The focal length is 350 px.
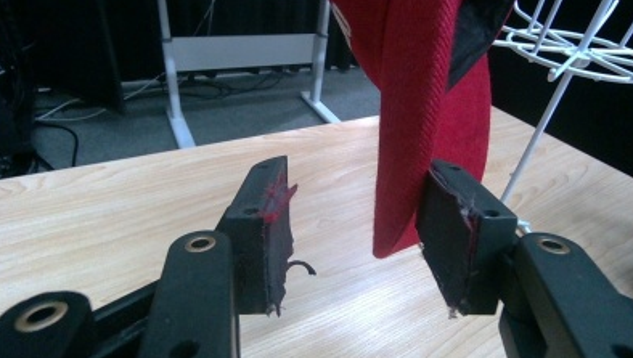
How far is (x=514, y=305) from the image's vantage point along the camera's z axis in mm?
69

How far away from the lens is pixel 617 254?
0.380m

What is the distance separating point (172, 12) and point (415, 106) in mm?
1841

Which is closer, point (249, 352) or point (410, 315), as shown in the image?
point (249, 352)

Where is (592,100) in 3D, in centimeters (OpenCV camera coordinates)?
(82.3, -23.5, 101.5)

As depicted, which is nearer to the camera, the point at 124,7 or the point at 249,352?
the point at 249,352

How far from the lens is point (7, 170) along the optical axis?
126.2 cm

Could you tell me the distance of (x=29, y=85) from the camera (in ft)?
5.124

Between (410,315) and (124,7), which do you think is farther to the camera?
(124,7)

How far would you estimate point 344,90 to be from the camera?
2284 millimetres

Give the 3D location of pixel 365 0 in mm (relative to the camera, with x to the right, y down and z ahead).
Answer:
(13, -48, 93)

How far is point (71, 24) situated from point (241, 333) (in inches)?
60.88

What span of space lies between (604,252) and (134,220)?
0.504 meters

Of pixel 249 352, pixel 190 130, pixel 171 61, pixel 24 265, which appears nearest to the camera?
pixel 249 352

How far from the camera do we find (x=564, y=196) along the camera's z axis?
46.2 centimetres

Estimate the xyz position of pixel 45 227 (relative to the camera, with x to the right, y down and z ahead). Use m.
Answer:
(-0.252, 0.045, 0.327)

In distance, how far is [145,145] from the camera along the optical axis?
151.8cm

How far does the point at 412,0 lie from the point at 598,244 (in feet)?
1.466

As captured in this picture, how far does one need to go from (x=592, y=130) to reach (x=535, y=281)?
1.254 metres

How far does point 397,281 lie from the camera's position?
31.8cm

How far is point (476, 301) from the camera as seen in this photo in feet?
0.255

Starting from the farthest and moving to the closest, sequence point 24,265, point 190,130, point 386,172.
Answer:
point 190,130, point 24,265, point 386,172

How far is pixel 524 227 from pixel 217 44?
1518mm
